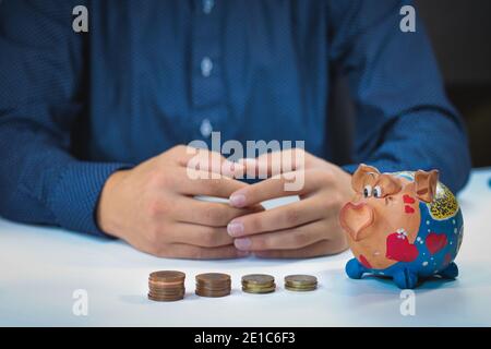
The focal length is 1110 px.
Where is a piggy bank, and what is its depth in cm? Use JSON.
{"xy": [402, 226], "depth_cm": 70.6}
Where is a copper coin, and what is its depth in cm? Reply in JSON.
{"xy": [167, 276], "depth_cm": 72.0}
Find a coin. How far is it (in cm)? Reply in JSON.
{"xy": [166, 286], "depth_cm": 71.0}
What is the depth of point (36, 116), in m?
1.013
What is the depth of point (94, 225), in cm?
87.6
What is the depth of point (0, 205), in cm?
96.0
